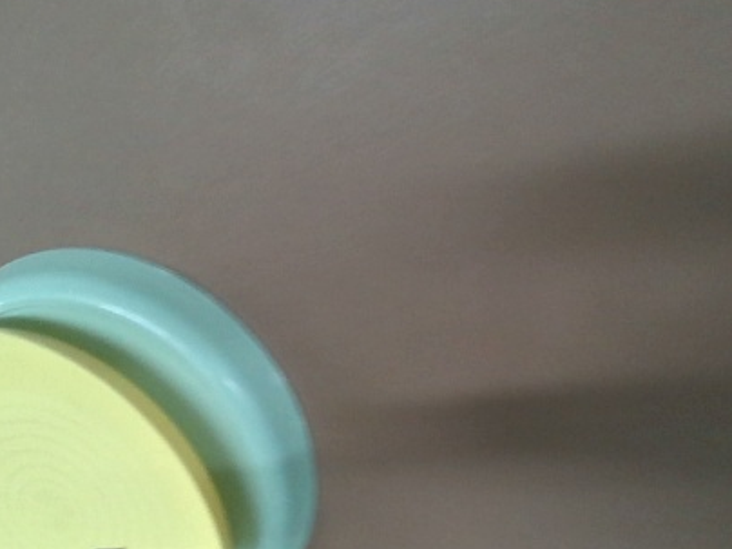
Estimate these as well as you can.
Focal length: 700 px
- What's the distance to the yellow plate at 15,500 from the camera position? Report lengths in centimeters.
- Its depth is about 29.2 centimeters.
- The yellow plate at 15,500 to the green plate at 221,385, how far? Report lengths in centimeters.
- Best guess: 11.8 centimeters.
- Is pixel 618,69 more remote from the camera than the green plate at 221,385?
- Nope
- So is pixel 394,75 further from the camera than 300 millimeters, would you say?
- Nope
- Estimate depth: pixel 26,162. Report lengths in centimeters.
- Maybe 27.3 centimeters.
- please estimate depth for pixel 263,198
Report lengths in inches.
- 9.9 inches.
